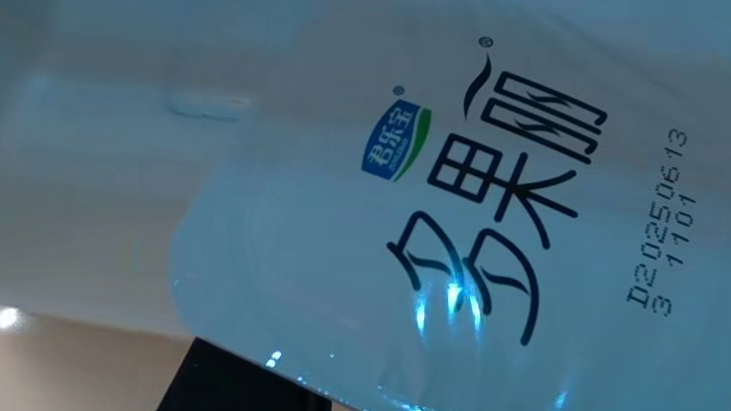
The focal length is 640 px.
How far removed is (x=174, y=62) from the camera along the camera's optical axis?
0.190 metres

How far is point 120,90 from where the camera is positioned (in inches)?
7.50

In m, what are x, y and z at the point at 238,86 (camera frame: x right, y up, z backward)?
(-0.036, 0.034, -0.184)

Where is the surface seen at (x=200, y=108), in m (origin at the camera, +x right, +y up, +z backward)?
(-0.046, 0.027, -0.184)

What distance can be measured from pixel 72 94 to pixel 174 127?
0.035 m

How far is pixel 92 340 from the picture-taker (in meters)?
0.226

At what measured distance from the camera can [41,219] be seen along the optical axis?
183mm

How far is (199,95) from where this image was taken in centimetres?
18.5

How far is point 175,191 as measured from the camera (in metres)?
0.180

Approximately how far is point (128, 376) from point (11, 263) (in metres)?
0.059

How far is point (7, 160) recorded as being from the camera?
18.9cm

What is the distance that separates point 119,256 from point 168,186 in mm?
23

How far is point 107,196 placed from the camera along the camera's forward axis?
0.182 meters

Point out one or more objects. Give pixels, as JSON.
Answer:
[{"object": "cup", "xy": [483, 243]}]

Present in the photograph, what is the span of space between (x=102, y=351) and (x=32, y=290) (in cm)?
5.2
